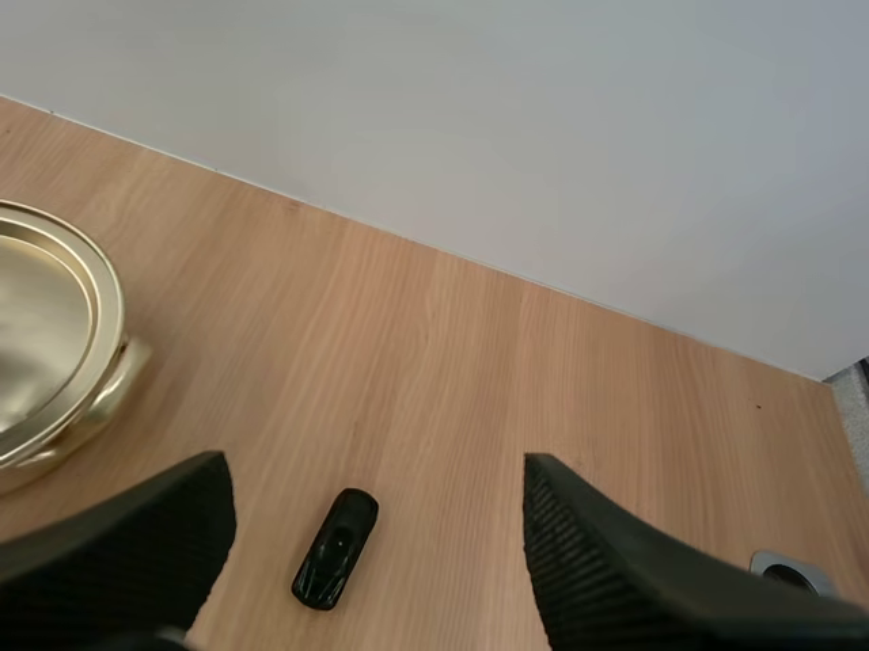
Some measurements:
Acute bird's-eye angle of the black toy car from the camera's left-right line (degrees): 67°
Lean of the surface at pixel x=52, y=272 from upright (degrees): 83°
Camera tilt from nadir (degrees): 37°
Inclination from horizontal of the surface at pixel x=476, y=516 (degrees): 0°
